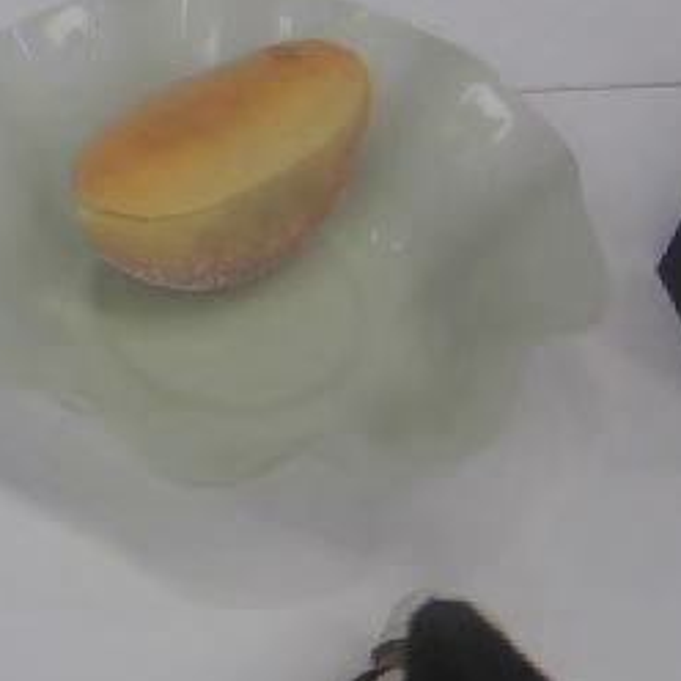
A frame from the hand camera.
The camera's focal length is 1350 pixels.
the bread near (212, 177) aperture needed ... 6.4 centimeters
